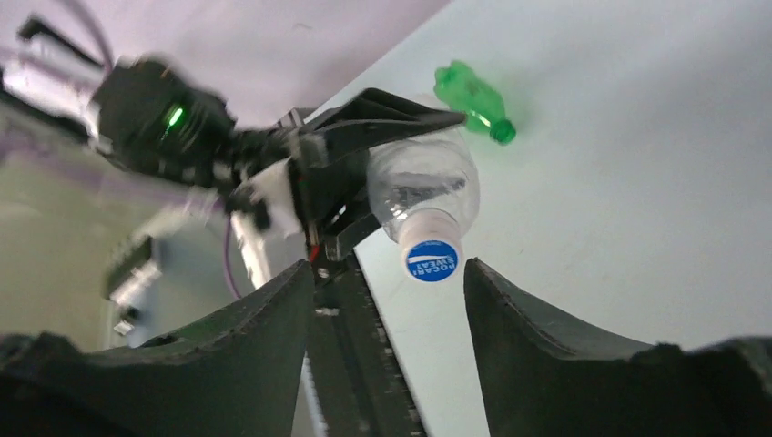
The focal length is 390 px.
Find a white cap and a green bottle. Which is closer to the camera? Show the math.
White cap: pixel (430, 231), depth ~ 18.2 cm
Green bottle: pixel (470, 96), depth ~ 50.9 cm
Compare the depths: 18.2 < 50.9
Answer: white cap
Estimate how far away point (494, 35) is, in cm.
61.4
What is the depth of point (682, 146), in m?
0.412
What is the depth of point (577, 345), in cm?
6.8
